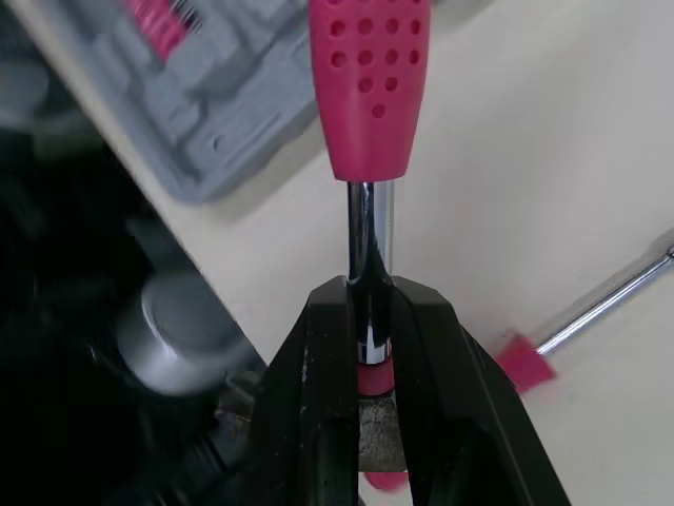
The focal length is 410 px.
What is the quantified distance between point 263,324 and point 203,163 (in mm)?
78

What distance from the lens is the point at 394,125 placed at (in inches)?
3.12

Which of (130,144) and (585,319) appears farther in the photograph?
(130,144)

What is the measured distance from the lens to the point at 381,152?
3.20 inches

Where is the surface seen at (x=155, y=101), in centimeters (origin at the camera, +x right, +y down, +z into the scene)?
(-8.3, -7.0, 18.7)

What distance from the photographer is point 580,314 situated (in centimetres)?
15.5

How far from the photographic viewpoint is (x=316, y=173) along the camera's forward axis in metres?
0.18

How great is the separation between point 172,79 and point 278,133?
63mm

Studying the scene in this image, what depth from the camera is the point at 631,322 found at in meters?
0.15

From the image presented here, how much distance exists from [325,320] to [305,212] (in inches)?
4.39

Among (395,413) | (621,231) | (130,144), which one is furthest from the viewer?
(130,144)

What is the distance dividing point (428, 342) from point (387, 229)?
0.103 feet

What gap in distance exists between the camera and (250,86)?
17.9 centimetres

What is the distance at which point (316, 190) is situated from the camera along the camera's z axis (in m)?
0.18

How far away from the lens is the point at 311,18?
0.07 meters

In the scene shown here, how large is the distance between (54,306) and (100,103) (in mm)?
139

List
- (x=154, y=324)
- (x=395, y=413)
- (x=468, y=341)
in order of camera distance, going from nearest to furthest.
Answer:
(x=468, y=341), (x=395, y=413), (x=154, y=324)

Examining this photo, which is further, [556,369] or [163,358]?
[163,358]

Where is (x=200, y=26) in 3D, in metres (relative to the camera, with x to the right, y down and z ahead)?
(-0.057, -0.096, 0.171)

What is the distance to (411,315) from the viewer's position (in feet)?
0.25

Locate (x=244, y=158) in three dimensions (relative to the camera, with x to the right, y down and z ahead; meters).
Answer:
(-0.037, -0.039, 0.165)

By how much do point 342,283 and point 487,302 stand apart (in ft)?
0.31

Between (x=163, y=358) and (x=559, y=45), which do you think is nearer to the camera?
(x=559, y=45)
